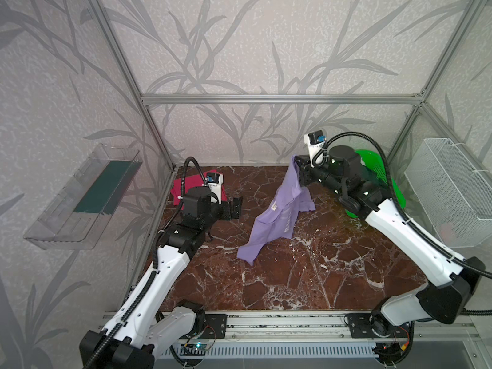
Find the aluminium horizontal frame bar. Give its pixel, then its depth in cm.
(144, 98), 96.1 cm
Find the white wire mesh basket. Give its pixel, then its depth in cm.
(458, 214), 79.1 cm
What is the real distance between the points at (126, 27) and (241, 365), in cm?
116.9
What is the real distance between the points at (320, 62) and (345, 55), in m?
0.093
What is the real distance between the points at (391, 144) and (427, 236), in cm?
86.5
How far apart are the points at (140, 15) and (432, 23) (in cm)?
99.8
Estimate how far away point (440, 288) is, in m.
0.414
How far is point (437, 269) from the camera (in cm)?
42.1
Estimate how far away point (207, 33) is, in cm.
80.4
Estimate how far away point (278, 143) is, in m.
1.188
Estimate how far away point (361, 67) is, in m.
0.890
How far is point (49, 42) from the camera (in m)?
0.592
